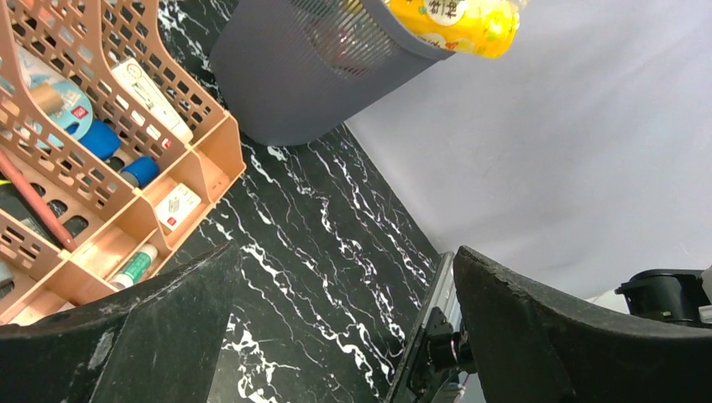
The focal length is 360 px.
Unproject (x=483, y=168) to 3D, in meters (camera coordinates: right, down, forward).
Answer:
(0.282, -0.077, 0.765)

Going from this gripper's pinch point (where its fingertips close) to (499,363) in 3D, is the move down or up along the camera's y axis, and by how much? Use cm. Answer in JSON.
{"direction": "down", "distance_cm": 2.5}

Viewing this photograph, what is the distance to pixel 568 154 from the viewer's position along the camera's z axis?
689 mm

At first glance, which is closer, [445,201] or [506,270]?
[506,270]

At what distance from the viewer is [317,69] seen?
46.2cm

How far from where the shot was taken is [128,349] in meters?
0.076

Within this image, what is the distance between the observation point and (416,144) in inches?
31.43

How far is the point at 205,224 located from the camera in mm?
466

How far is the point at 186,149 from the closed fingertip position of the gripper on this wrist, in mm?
304

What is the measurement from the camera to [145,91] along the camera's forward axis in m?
0.412

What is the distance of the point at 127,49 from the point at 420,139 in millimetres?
552

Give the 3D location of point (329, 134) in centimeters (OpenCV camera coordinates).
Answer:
(-4.1, -14.3, 74.1)

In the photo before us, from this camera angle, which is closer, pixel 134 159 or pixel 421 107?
pixel 134 159

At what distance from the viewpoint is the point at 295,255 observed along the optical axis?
1.812 ft

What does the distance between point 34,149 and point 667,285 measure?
73.7 centimetres

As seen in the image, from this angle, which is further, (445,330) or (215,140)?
(445,330)

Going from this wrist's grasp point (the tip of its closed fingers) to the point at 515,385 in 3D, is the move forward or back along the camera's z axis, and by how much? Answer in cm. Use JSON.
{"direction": "back", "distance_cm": 5.9}

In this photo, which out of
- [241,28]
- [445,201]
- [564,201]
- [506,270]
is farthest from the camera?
[445,201]

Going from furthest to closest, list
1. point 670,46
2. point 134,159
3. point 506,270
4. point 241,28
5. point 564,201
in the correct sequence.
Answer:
point 564,201 > point 670,46 > point 241,28 > point 134,159 > point 506,270

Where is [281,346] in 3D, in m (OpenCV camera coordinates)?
(-0.089, 0.185, 0.474)

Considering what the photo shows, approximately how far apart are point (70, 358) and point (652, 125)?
81.6 cm

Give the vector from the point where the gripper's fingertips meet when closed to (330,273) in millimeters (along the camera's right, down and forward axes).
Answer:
(-29, 92, 441)

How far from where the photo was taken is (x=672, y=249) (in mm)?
697

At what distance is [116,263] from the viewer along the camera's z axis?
1.196ft

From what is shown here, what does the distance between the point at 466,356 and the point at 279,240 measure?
402 mm

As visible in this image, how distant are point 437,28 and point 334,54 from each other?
0.125 m

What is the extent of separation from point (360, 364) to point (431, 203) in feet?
1.383
